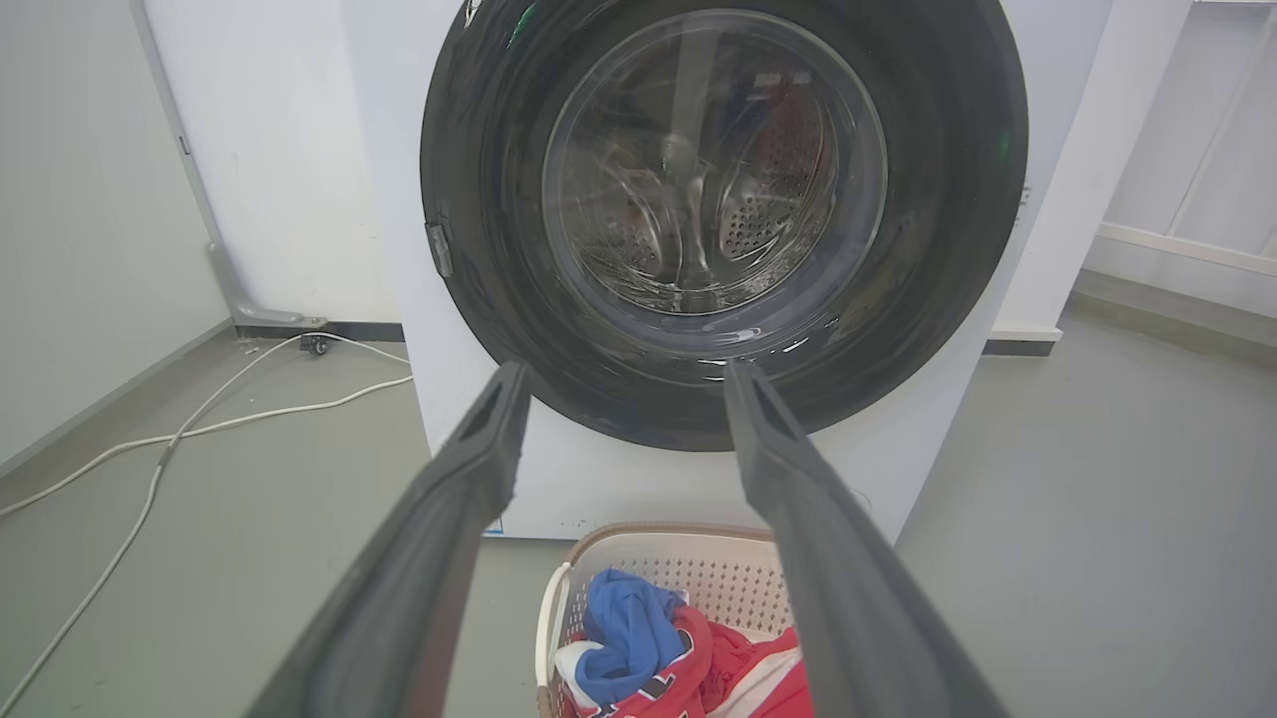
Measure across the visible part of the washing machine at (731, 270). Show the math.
Actual size ≈ 59.8 cm
Endpoints: (392, 270), (1014, 270)
Size in the image = 1014 − 392 = 622 px
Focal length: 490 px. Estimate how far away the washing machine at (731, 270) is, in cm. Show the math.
Depth = focal length × actual size / size in the image = 490 × 59.8 / 622 = 47.1 cm
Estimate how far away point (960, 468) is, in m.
0.851
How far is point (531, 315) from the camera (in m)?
0.469
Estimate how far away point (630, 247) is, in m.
0.508
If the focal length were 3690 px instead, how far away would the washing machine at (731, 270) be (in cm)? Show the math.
Depth = focal length × actual size / size in the image = 3690 × 59.8 / 622 = 354.8 cm
